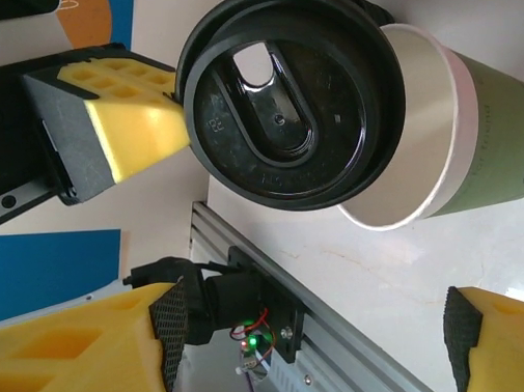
> Project the centers of the cup and the black lid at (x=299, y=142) onto the image's horizontal axis. Which end of the resulting interval, left or right, comes from the black lid?
left
> Would a gripper entering from the left border of the photo reach the cup sooner than one entering from the right border?
no
